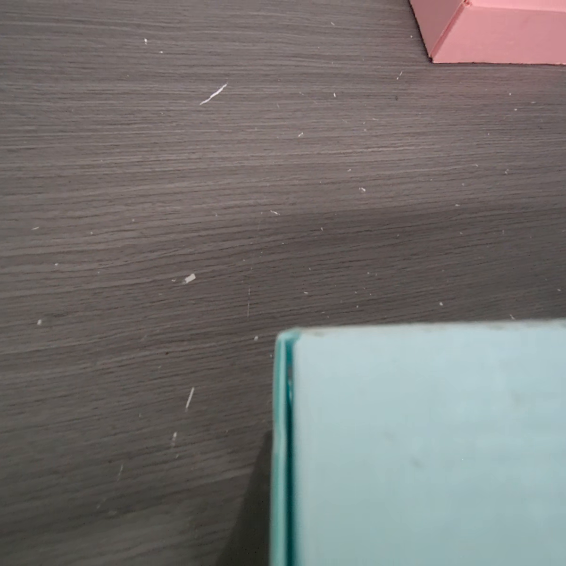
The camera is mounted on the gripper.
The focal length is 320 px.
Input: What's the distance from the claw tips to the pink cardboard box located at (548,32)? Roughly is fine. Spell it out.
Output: three hundred thirty-seven millimetres
